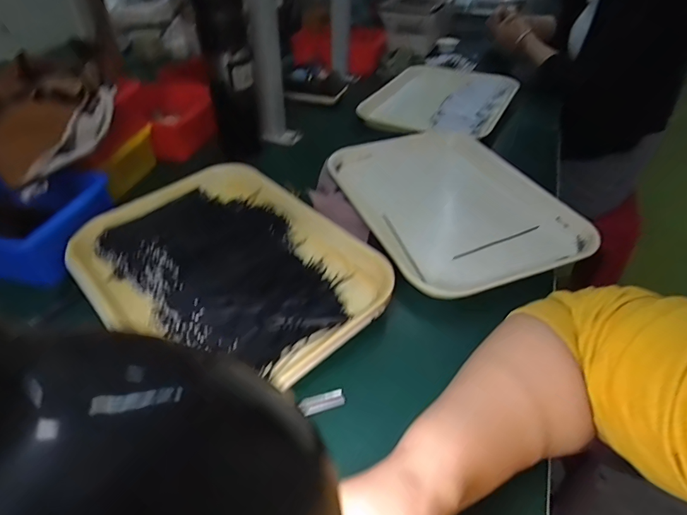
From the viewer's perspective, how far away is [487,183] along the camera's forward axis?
1.921 feet

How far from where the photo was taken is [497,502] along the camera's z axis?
262 mm

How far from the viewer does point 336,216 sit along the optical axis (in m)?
0.482

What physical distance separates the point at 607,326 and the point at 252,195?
376 millimetres

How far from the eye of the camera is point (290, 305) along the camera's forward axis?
36.9cm

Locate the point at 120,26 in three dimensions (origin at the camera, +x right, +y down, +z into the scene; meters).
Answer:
(-0.682, -0.706, 1.244)

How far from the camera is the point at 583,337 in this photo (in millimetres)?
269

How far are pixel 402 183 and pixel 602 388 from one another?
1.451 feet

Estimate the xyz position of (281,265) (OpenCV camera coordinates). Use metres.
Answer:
(-0.061, 0.008, 0.400)

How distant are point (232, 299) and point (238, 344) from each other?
49mm

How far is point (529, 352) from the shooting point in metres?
0.259

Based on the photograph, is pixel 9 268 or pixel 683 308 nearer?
pixel 683 308

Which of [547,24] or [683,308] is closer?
[683,308]

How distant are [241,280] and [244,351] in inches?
3.18

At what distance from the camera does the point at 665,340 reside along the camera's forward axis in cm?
22.1

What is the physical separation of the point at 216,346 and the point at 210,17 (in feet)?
1.333

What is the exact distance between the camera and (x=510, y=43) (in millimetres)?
970

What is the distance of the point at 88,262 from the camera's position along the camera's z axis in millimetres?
416

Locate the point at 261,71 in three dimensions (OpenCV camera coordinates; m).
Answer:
(-0.122, -0.275, 0.605)

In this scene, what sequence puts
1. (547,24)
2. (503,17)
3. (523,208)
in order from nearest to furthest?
1. (523,208)
2. (503,17)
3. (547,24)

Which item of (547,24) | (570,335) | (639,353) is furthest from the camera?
(547,24)

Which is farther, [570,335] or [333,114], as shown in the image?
[333,114]

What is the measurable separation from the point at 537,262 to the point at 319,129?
0.469m
